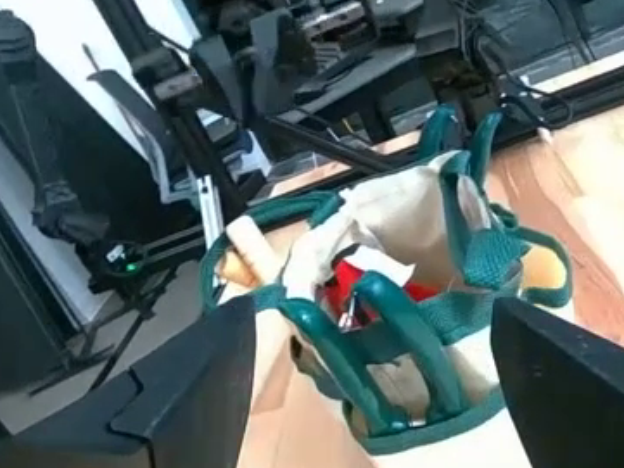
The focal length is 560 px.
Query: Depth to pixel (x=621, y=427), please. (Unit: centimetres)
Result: approximately 6.7 cm
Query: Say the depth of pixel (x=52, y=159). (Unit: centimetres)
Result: approximately 78.8 cm
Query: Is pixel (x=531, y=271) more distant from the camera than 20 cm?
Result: yes
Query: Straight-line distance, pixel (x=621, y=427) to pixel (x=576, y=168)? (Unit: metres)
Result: approximately 0.544 m
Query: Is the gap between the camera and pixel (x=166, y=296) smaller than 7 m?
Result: yes
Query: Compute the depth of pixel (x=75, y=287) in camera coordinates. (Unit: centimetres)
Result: approximately 292.7 cm
